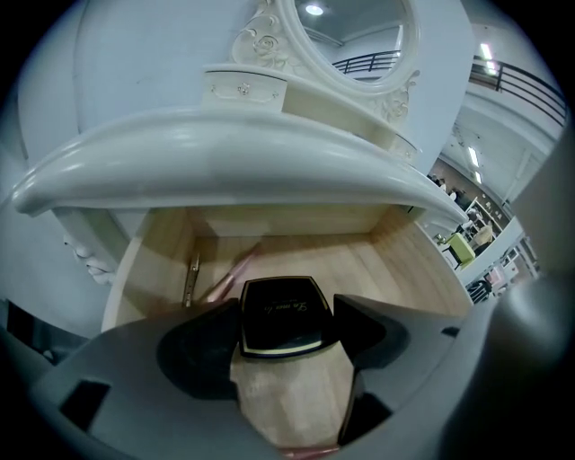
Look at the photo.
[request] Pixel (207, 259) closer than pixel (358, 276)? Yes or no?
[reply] yes
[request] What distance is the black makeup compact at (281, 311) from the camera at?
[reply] Somewhere near 9.7 centimetres.
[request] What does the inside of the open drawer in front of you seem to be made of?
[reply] Light-coloured wood
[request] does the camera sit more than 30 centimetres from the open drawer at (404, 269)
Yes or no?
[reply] no
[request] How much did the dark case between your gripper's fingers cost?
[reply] I can't tell what it cost from this photo.
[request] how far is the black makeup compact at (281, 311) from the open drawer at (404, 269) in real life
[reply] It comes to 20.2 centimetres.
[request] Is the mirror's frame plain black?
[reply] No, the mirror's frame is white with ornate carving beside it.
